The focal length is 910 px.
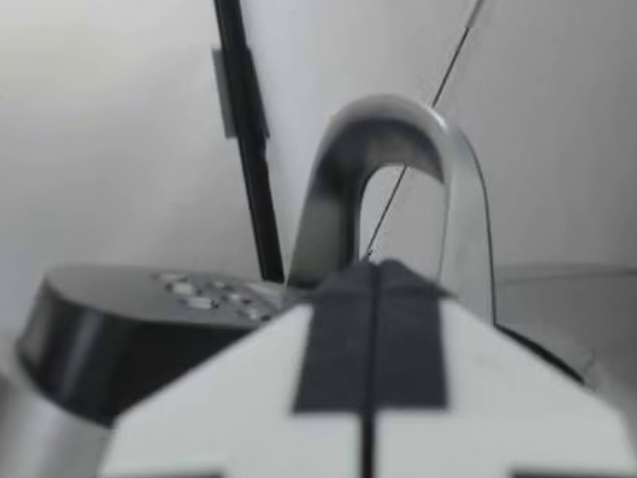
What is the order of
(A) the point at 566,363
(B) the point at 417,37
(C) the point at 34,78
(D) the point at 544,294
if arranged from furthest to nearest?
(C) the point at 34,78 > (B) the point at 417,37 > (D) the point at 544,294 > (A) the point at 566,363

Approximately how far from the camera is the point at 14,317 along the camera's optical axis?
0.936 meters

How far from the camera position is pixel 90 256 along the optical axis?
2.974 ft

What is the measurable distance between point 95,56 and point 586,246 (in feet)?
1.718

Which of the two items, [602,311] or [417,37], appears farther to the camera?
[417,37]

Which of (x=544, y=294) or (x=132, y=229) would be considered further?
(x=132, y=229)

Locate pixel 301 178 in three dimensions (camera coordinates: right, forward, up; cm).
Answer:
(-1.5, 79.5, 5.3)

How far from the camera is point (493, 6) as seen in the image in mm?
524

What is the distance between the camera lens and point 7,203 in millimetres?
895

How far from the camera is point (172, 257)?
2.951 feet

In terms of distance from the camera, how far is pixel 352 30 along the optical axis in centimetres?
66.4

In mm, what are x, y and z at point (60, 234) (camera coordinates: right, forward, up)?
(-253, 902, 4)

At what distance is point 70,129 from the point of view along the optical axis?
0.866 metres

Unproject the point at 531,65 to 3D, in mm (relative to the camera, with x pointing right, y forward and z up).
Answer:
(118, 502, 96)

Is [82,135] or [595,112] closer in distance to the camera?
[595,112]

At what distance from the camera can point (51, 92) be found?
857 mm

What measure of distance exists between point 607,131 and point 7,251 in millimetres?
645

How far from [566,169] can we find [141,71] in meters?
0.474

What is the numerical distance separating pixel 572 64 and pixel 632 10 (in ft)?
0.156

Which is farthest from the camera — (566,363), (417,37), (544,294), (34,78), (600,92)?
(34,78)

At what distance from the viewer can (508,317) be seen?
326mm

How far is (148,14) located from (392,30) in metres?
0.298

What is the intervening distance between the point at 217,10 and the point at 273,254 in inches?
8.81
